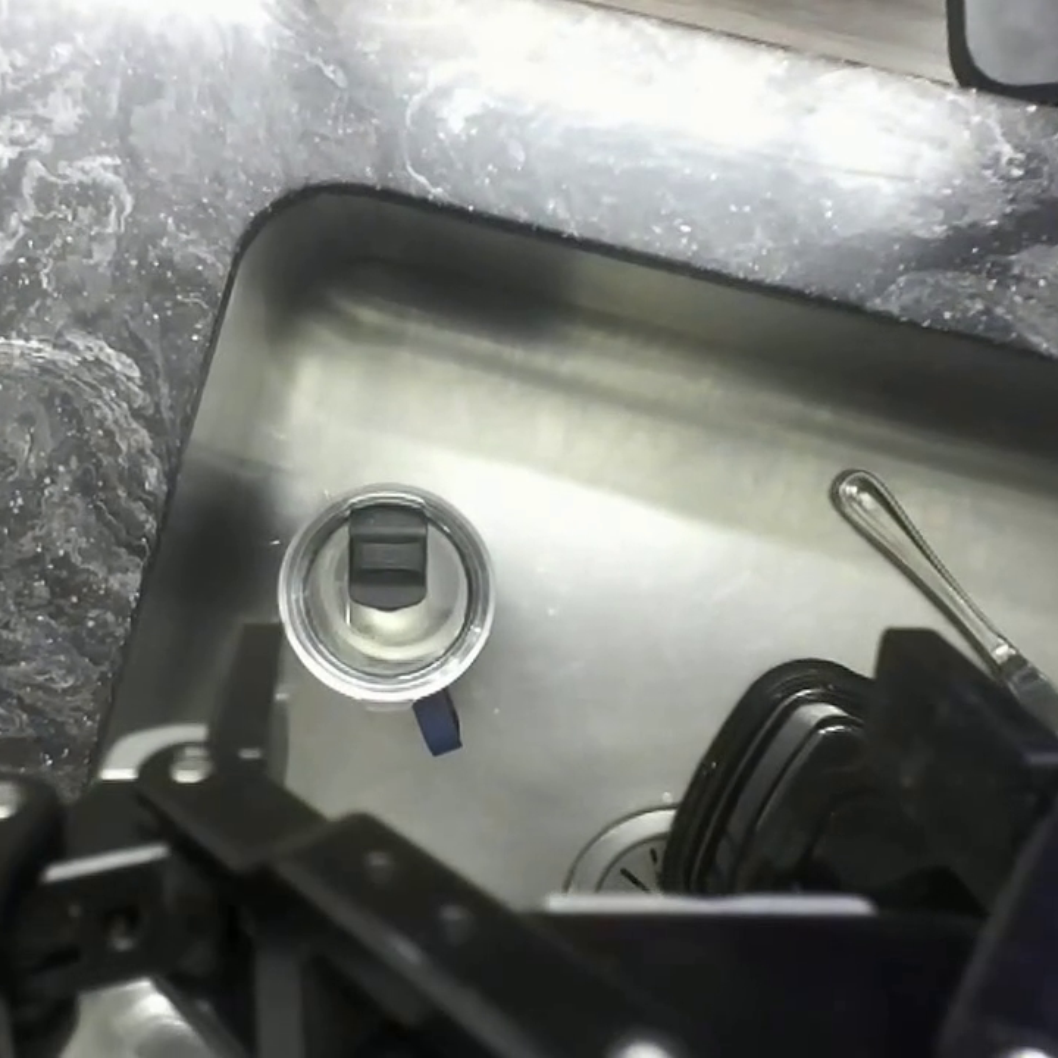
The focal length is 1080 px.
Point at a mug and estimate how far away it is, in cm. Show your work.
Location: (388, 595)
Edges: (309, 672), (464, 517)
Apparent span = sqrt((464 - 309)^2 + (672 - 517)^2) = 219 px
True span: about 8.8 cm
Depth = focal length * true span / apparent span = 1080 * 8.8 / 219 = 43.4 cm
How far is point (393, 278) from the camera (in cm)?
51.6
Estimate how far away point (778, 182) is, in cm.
38.5
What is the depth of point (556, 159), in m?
0.393
